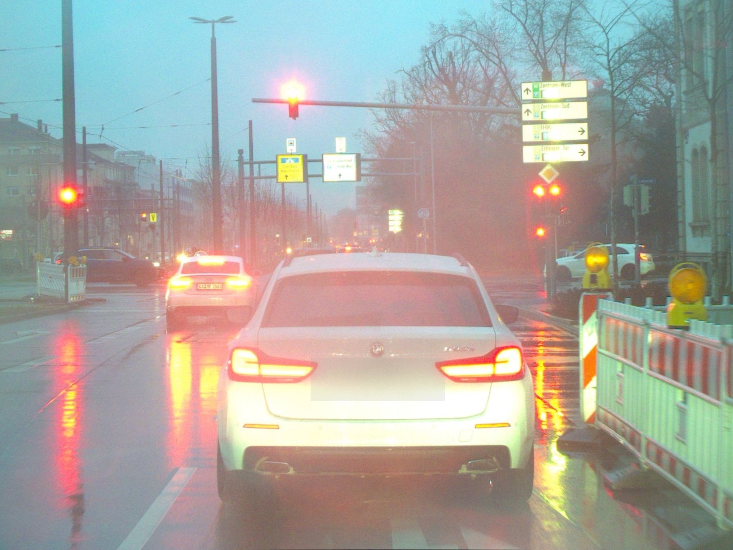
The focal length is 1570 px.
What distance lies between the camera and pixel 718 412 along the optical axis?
8.17 meters

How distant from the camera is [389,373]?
315 inches

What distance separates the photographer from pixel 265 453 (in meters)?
7.96

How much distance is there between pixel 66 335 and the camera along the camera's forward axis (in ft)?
25.7

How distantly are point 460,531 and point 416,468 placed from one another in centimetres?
39

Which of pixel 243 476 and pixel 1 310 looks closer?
pixel 243 476

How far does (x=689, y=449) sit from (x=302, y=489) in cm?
236

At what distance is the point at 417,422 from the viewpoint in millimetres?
8011

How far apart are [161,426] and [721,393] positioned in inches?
113

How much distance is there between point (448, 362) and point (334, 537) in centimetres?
105

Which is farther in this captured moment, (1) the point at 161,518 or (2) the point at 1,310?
(2) the point at 1,310

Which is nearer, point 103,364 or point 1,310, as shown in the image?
point 103,364

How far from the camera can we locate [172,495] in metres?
7.86

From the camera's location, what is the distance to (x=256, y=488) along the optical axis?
796cm

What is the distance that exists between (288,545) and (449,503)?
32.9 inches

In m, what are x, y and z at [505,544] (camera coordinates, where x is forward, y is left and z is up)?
(7.94, -0.70, -1.35)

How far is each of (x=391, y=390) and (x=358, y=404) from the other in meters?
0.19

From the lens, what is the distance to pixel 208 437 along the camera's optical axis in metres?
7.91

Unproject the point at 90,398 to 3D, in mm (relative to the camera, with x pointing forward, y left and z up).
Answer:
(7841, 1378, -613)

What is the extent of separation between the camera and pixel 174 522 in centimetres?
796

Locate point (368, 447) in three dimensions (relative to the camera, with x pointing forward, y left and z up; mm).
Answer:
(7936, -7, -863)
